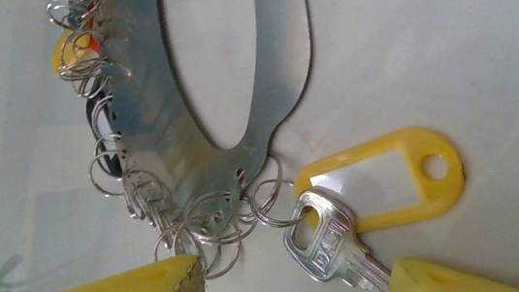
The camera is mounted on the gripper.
wrist camera vertical offset from the gripper axis to the yellow tag at 416,143
Give it in inches. Reply in plain English.

Nudge it 1.2 inches up.

Is the yellow tag at 416,143 sitting left or right of the fingertips? Reply in plain English.

From what I can see, right.

In gripper-forward terms, how far away is the yellow tag at 416,143 from the tips? Give it in inches. Reply in plain English.

Looks like 0.5 inches.

